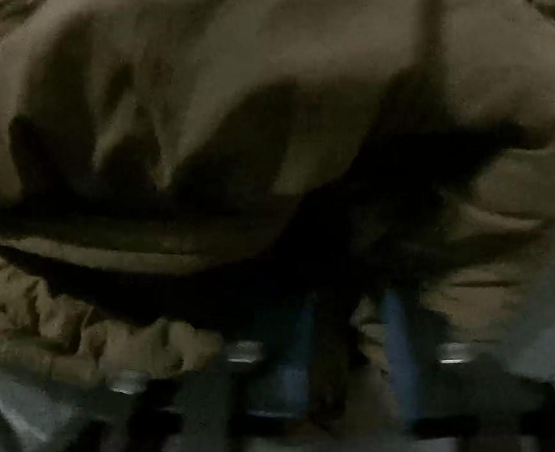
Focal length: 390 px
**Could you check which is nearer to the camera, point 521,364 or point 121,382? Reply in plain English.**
Point 121,382 is in front.

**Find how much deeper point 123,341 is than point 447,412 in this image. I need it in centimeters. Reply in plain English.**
It's 6.4 cm farther away.

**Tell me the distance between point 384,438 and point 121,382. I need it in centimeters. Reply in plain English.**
About 10.1 cm, straight-line.

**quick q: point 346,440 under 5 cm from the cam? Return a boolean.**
False

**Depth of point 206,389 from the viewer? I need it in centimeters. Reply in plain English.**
7.8 cm.

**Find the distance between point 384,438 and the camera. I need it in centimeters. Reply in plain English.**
13.2 cm.

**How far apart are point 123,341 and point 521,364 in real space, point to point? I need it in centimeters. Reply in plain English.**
About 16.3 cm apart.

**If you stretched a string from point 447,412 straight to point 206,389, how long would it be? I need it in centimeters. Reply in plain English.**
4.8 cm or so.

